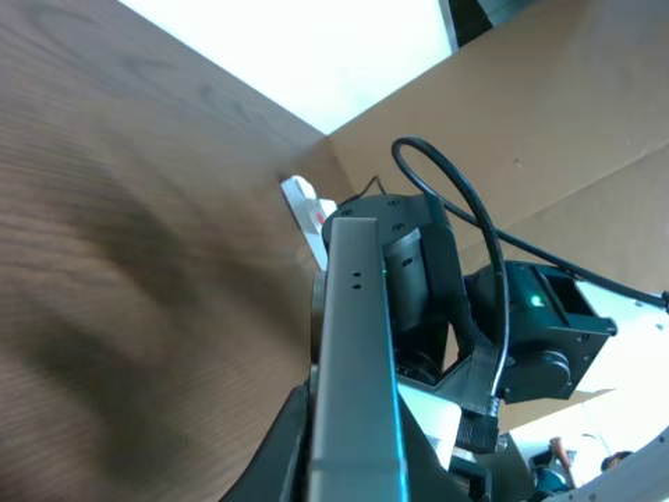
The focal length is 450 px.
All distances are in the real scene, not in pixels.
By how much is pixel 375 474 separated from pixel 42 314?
0.273m

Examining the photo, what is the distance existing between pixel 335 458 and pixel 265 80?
32.57 inches

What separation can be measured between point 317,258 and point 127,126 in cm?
33.3

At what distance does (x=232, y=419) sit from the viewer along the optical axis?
367 millimetres

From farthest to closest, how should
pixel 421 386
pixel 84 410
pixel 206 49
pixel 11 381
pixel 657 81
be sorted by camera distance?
pixel 657 81
pixel 206 49
pixel 84 410
pixel 11 381
pixel 421 386

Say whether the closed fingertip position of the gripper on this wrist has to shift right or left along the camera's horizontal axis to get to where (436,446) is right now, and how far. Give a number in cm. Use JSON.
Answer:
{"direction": "right", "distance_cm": 3.0}

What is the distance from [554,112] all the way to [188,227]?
0.809 m

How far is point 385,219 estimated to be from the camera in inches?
9.30

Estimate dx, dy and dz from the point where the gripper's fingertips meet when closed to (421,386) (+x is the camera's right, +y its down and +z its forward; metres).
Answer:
(0.026, 0.013, 0.060)

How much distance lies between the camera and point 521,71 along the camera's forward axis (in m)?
0.942

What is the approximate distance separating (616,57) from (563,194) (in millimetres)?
292

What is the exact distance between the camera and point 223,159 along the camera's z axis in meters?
0.578

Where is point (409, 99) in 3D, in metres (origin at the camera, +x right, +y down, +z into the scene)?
(0.172, -0.348, 1.035)

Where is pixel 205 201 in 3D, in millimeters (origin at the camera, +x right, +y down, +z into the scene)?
(-136, -52, 489)

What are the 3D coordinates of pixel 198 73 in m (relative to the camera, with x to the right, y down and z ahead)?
(-0.188, -0.247, 0.640)

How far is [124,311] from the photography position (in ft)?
1.066

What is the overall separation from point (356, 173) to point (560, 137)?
450 millimetres

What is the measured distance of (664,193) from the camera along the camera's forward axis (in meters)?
0.843

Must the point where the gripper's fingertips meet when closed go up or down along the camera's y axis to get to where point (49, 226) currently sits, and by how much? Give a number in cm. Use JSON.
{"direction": "up", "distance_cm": 5.0}

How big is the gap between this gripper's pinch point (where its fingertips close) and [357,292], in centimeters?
2.6

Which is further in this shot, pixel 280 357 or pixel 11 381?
pixel 280 357

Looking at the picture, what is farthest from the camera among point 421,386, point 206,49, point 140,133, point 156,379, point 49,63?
point 206,49

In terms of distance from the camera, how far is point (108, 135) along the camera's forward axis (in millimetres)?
401

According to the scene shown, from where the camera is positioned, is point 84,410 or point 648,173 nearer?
point 84,410

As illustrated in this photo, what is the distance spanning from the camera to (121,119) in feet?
1.416

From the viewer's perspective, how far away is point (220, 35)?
66.7 centimetres
